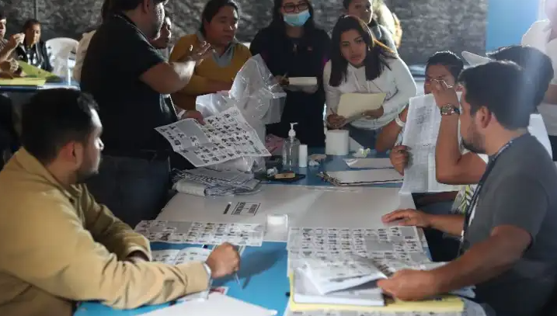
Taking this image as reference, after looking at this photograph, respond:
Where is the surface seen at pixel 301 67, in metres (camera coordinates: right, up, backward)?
(0.11, 0.44, -2.77)

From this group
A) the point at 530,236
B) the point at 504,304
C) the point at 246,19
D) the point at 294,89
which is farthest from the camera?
the point at 246,19

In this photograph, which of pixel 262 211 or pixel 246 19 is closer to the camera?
pixel 262 211

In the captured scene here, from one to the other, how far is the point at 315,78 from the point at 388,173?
2.37ft

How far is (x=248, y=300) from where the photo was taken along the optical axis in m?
1.15

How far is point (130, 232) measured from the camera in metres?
1.38

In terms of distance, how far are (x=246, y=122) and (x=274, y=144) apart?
440mm

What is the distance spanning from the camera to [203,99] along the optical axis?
2139mm

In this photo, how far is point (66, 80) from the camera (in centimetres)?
431

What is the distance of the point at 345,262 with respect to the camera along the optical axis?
4.02 ft

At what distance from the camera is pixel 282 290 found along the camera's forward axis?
3.95ft

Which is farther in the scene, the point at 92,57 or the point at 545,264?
the point at 92,57

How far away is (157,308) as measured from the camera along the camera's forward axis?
112 cm

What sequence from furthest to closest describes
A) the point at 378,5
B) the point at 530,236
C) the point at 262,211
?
the point at 378,5 → the point at 262,211 → the point at 530,236

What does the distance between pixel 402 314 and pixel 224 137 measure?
107cm

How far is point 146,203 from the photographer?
1830 mm

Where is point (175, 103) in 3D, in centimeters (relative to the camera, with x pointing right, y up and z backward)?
(-47, 25, -267)

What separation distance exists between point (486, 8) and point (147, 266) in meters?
4.70

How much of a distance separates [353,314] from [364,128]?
1528mm

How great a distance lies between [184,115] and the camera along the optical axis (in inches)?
80.5

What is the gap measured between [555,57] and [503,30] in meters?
2.39

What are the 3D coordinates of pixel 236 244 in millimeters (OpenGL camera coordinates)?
(-105, -216, -1446)

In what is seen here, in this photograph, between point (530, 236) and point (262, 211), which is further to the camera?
point (262, 211)
